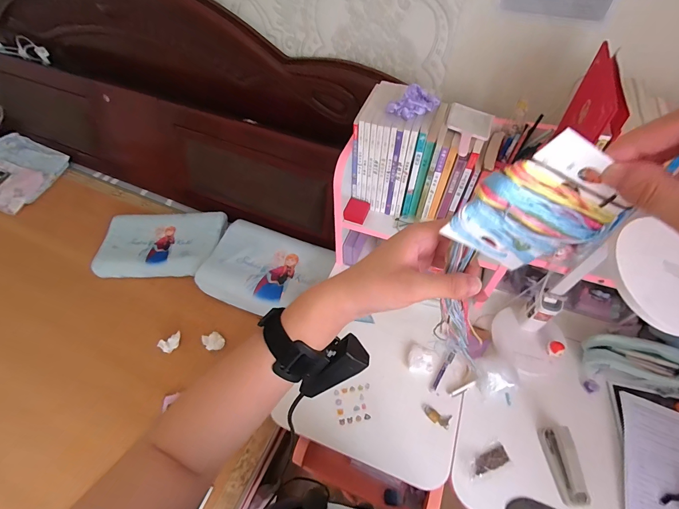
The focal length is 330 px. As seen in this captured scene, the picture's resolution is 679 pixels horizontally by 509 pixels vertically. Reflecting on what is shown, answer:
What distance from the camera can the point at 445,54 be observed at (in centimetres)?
75.0

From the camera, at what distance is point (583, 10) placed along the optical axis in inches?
24.12

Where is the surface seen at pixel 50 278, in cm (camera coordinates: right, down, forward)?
(-128.4, 10.8, 146.7)

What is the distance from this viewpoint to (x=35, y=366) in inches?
50.25

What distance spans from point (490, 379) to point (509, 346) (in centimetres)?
11.7

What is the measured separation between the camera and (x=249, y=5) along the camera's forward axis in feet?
2.837

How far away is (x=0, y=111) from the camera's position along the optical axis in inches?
62.94

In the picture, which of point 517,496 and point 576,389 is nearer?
point 517,496

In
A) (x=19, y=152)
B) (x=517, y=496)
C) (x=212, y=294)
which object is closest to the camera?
(x=517, y=496)

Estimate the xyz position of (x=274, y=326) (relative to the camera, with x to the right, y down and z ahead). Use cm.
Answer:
(-5.4, 6.0, 27.4)

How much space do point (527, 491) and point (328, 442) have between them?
404 millimetres

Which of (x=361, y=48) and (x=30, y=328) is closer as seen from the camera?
(x=361, y=48)

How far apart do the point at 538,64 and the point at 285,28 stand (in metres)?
0.616

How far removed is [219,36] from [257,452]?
50.27 inches

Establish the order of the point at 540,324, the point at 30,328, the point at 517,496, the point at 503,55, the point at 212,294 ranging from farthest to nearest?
the point at 30,328 > the point at 212,294 > the point at 540,324 > the point at 503,55 > the point at 517,496

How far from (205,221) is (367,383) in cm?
83.4

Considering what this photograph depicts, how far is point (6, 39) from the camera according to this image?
1.366 m

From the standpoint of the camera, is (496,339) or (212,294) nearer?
(496,339)

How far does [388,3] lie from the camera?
72.6cm

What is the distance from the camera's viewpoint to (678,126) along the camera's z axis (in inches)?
5.30

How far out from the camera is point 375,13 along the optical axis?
750mm

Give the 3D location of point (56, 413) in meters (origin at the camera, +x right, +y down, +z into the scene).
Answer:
(-1.195, 0.673, 1.390)

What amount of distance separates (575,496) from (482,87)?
0.868 metres
